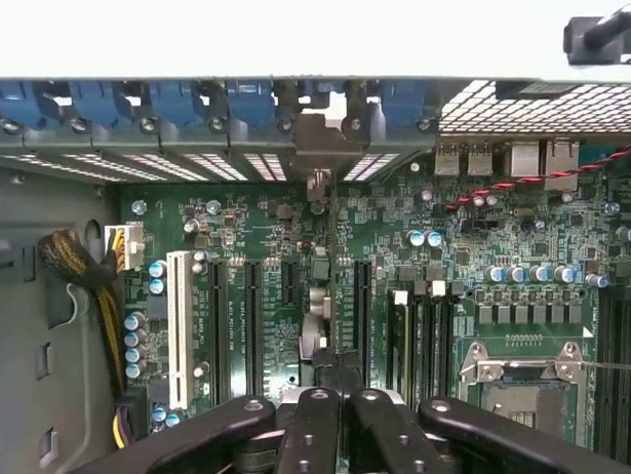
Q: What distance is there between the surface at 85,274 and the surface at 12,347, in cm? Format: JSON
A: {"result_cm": 3.7}
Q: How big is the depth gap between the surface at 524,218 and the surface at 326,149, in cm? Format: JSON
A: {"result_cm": 10.9}
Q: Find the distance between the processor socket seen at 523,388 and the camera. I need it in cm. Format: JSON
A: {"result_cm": 23.2}
